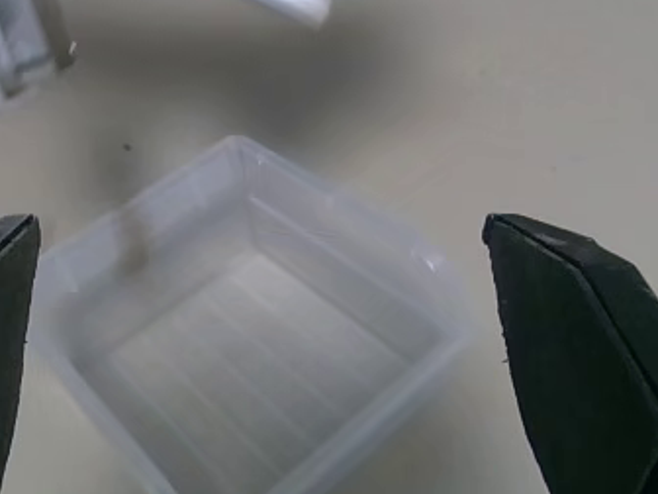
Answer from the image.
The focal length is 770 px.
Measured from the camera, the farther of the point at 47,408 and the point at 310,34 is the point at 310,34.
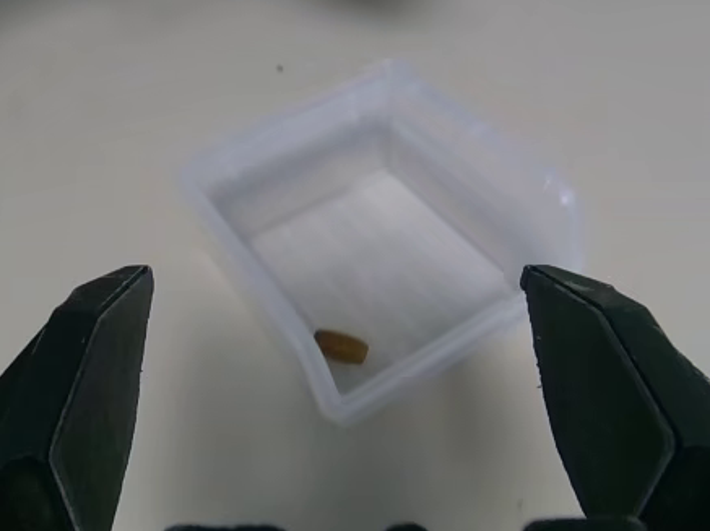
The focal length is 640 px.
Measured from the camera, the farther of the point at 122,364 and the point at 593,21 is the point at 593,21.
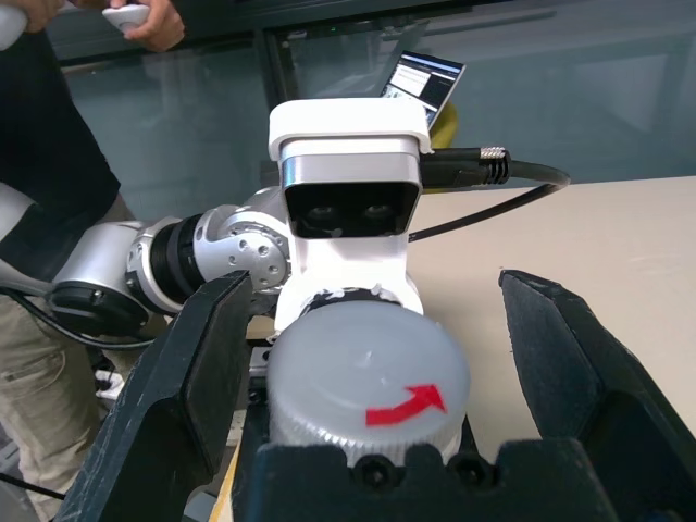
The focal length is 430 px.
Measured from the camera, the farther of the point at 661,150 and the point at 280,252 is the point at 661,150.
